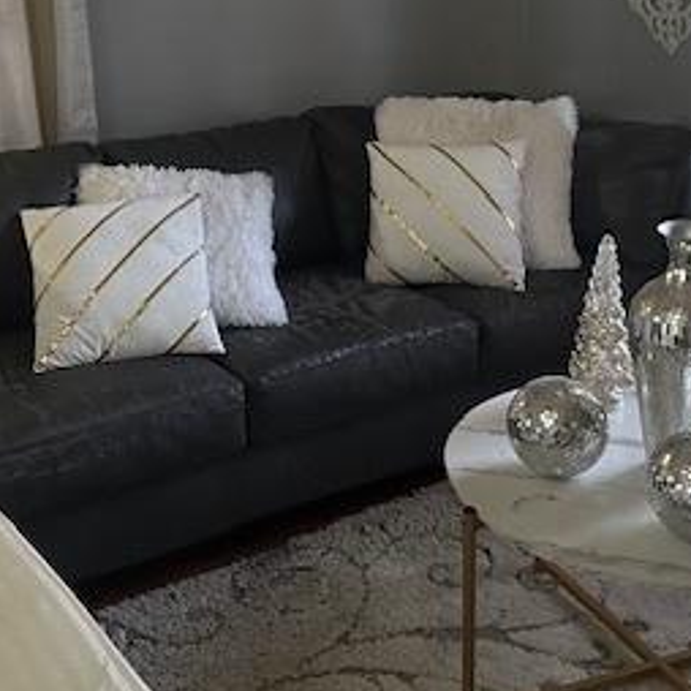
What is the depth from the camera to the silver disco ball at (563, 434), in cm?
186.8
